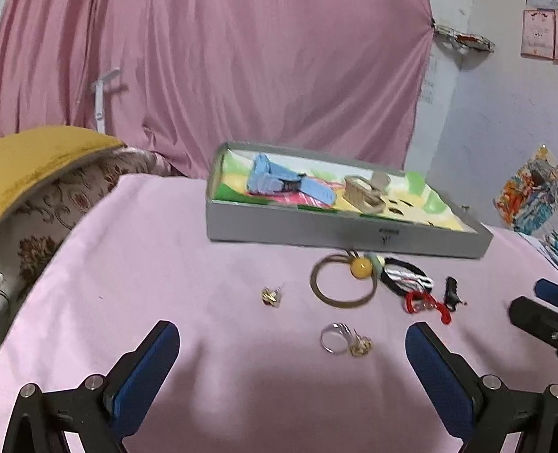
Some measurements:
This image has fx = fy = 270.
[request] From this vantage point, how far off is the blue watch @ (x=284, y=184)? A rough figure will do.
[reply] 31 cm.
[request] Find the depth of the pink curtain @ (x=216, y=47). A rough figure will do.
[reply] 99 cm.
[request] Depth ordering question: the small gold stud @ (x=273, y=295) in front of the yellow bead @ (x=361, y=267) relative to the camera? Reply YES or NO.
[reply] YES.
[request] Looking at this photo, what's the depth of the shallow grey box @ (x=340, y=234)? A rough figure will do.
[reply] 24 cm.
